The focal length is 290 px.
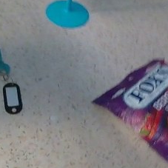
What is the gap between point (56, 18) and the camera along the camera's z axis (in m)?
0.485

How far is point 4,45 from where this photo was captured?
429 millimetres

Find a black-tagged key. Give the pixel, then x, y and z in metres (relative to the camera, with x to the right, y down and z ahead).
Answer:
(12, 96), at (-0.093, 0.016, 0.374)

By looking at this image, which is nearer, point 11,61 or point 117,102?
point 117,102

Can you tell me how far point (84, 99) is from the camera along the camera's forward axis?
1.290 ft

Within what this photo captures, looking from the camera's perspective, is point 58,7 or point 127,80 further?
point 58,7

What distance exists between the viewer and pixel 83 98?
0.394 m

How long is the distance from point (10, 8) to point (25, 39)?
78mm

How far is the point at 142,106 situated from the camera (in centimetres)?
36.8

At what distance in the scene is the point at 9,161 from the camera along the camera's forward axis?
0.322 metres

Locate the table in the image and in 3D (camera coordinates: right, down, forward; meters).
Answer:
(81, 148), at (-0.003, 0.077, 0.347)

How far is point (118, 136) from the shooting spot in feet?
1.202

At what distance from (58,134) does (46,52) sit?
13.9 cm

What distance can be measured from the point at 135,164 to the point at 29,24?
0.890ft

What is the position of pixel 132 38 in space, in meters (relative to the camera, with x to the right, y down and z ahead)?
(0.082, -0.077, 0.490)

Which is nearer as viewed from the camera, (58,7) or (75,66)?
(75,66)

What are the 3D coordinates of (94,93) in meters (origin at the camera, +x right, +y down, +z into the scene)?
(0.014, 0.013, 0.402)

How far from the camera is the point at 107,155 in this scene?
1.139 ft

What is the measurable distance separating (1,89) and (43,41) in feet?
0.362
